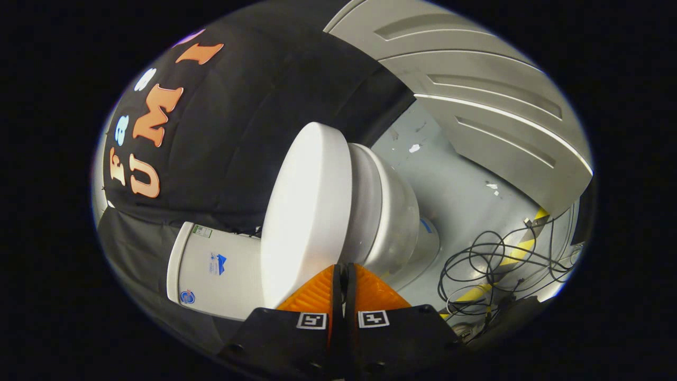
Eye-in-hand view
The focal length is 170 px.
(1) Nearer to camera: the spot at (300, 90), or the pale grey floor at (460, 184)?
Options: the spot at (300, 90) | the pale grey floor at (460, 184)
Solution: the pale grey floor at (460, 184)
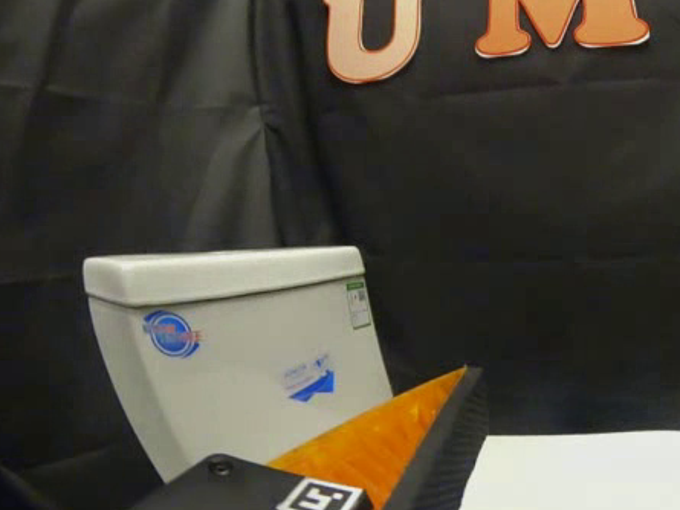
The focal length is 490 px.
(2) Nearer to camera: the spot at (532, 345), or the spot at (306, 150)?
Options: the spot at (306, 150) | the spot at (532, 345)
Solution: the spot at (532, 345)
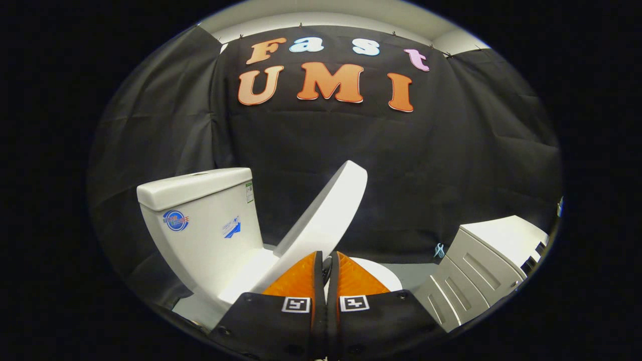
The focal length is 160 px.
(3) Nearer to camera: the spot at (343, 74), or the spot at (211, 188)?
Options: the spot at (211, 188) | the spot at (343, 74)
Solution: the spot at (211, 188)
